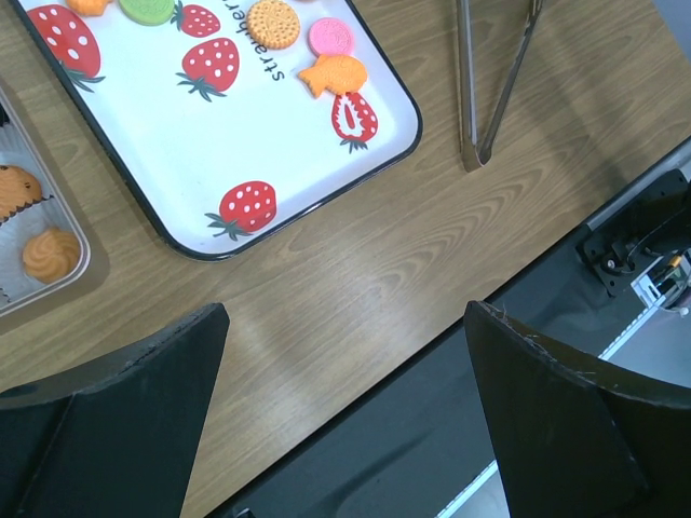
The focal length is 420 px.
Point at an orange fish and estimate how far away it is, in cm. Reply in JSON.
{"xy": [339, 75], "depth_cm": 39.0}
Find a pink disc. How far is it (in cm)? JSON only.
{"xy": [332, 38], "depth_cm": 40.3}
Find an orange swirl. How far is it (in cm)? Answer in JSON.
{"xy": [51, 254], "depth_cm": 30.1}
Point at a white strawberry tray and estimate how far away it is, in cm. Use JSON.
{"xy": [221, 142], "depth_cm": 36.6}
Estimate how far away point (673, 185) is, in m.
0.509
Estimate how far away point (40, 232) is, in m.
0.309
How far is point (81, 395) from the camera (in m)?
0.072
